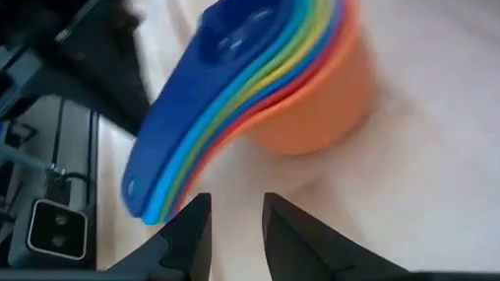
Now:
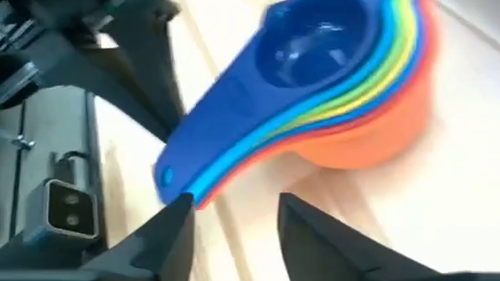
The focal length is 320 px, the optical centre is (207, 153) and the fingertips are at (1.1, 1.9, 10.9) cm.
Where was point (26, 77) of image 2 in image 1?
[15, 92]
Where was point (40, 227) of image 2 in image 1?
[22, 247]
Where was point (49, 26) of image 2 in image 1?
[18, 42]
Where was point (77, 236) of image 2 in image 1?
[61, 257]
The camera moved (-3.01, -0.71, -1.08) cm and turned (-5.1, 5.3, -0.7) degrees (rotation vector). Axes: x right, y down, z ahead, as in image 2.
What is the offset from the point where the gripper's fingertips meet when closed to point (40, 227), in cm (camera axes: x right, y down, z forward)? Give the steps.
Match in image 1: (22, 247)
Lens distortion: small
With the camera's turn undone = (22, 247) rotated by (5.1, -5.3, 0.7) degrees = (-16, 219)
Shift in x = -16 - 40 = -56 px
Pixels from centre = -16 - 207 = -223 px
Depth = (focal length · move right - pixels from centre · move ahead) / shift = (320 · (-3.01) - (-223) · (-1.08)) / (-56) = (-963.2 - 240.84) / (-56) = -1204.04 / (-56) = 21.5 cm
Right of the camera = (x - centre x) · depth / focal length = (40 - 207) · 21.5 / 320 = -11.2 cm
Down from the camera = (y - centre y) · depth / focal length = (227 - 153) · 21.5 / 320 = 5.0 cm
Offset = (right, down, depth) - fingertips = (-11.2, 5.0, 21.5) - (1.1, 1.9, 10.9) = (-12.3, 3.1, 10.6) cm
If I closed now, would that point be between the fingertips? no
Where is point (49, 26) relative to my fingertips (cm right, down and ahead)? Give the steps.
Match in image 1: (18, 42)
Lens distortion: small
With the camera's turn undone = (18, 42) rotated by (5.1, -5.3, 0.7) degrees = (-31, -2)
Shift in x = -31 - 49 = -80 px
Pixels from centre = -31 - 207 = -238 px
Depth = (focal length · move right - pixels from centre · move ahead) / shift = (320 · (-3.01) - (-238) · (-1.08)) / (-80) = (-963.2 - 257.04) / (-80) = -1220.24 / (-80) = 15.3 cm
Right of the camera = (x - centre x) · depth / focal length = (49 - 207) · 15.3 / 320 = -7.6 cm
Down from the camera = (y - centre y) · depth / focal length = (26 - 153) · 15.3 / 320 = -6.1 cm
Offset = (right, down, depth) - fingertips = (-7.6, -6.1, 15.3) - (1.1, 1.9, 10.9) = (-8.7, -8.0, 4.4) cm
If I closed now, would that point be between the fingertips? no
